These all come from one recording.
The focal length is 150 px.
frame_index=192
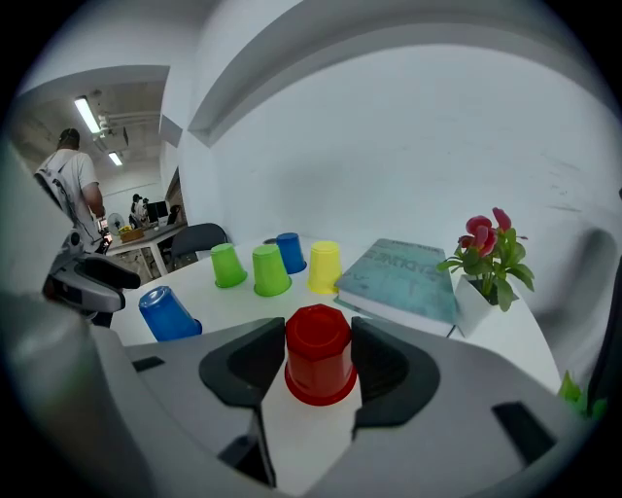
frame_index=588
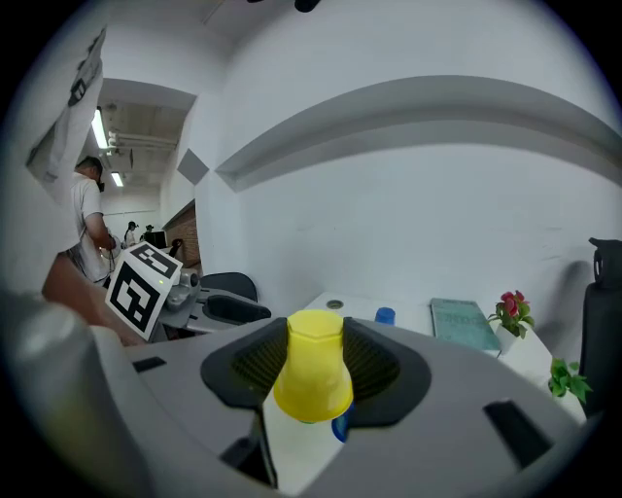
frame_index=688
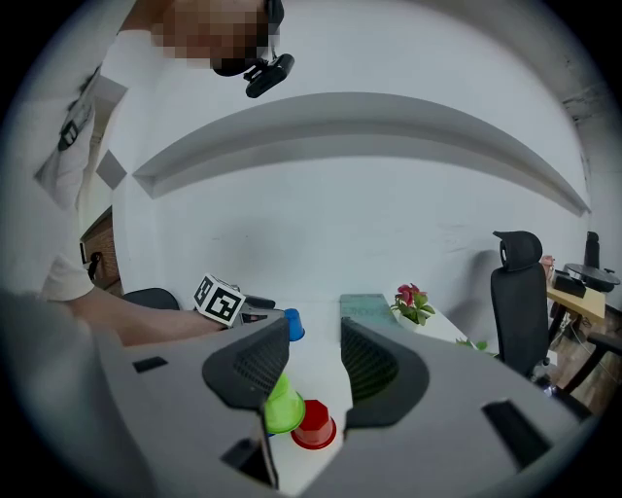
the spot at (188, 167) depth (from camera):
56 cm.
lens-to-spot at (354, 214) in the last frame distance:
52 cm.
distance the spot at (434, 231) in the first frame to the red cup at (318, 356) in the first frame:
37 cm.
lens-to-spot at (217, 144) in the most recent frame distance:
51 cm.
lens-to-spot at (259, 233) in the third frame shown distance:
58 cm.
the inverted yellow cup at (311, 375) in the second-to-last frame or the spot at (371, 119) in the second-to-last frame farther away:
The spot at (371, 119) in the second-to-last frame.
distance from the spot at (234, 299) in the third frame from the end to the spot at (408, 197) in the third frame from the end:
44 cm.
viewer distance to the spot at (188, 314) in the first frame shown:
16 cm.
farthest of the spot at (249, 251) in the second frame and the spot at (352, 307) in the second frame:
The spot at (249, 251) in the second frame.
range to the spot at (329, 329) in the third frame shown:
42 cm.
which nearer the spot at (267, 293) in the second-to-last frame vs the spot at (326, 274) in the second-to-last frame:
The spot at (326, 274) in the second-to-last frame.
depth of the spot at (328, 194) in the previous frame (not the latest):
59 cm.
